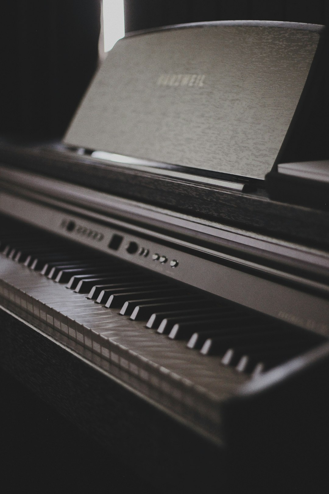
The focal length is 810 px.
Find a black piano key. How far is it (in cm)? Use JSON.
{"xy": [247, 340], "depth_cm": 67.6}
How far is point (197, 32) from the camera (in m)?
0.915
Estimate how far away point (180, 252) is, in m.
0.806
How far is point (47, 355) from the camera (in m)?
0.807
